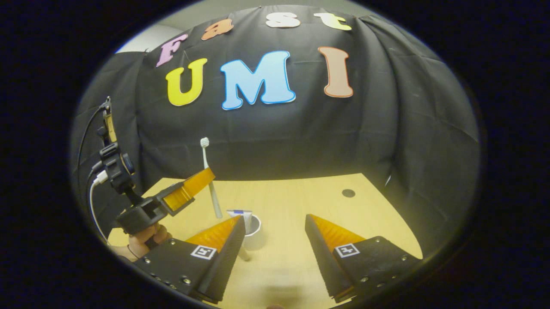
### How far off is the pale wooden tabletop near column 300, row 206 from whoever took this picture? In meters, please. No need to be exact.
I'd say 0.44 m.

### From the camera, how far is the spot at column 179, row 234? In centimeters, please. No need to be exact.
Close to 29 cm.

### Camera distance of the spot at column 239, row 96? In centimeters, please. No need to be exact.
Around 58 cm.

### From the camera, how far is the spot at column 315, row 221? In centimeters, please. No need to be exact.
The depth is 12 cm.

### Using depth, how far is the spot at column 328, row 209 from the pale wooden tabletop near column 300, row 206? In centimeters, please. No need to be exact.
roughly 10 cm

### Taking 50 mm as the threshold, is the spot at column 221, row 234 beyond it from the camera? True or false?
true

